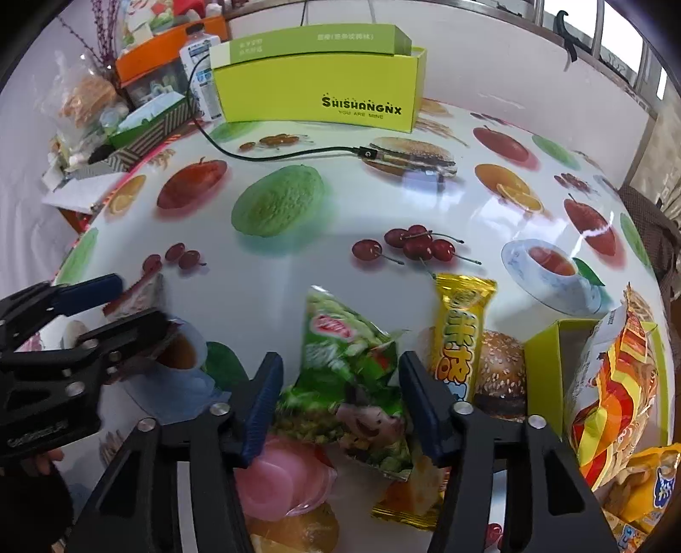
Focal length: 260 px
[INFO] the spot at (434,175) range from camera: 8 in
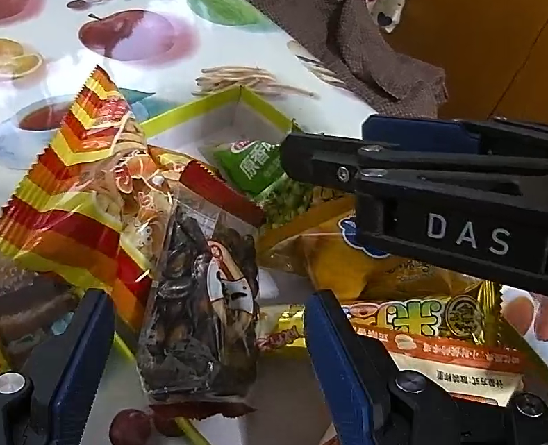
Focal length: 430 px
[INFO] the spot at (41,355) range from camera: 3 in
